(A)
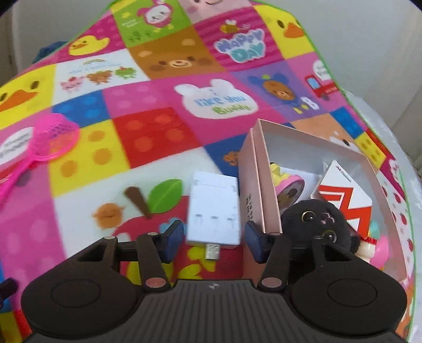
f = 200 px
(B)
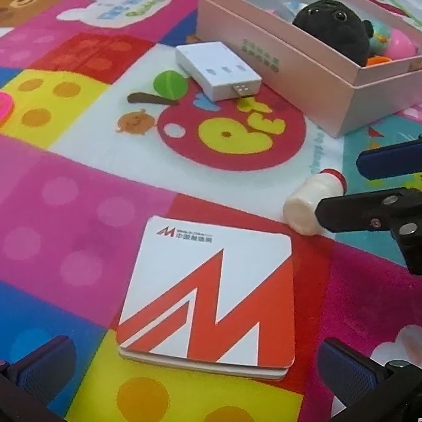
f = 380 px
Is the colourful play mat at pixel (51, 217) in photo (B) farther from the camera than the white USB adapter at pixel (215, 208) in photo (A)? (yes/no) Yes
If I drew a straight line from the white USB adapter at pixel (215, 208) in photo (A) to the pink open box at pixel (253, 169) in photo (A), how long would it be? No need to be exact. 5 cm
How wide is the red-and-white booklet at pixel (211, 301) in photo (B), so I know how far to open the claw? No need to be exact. 8 cm
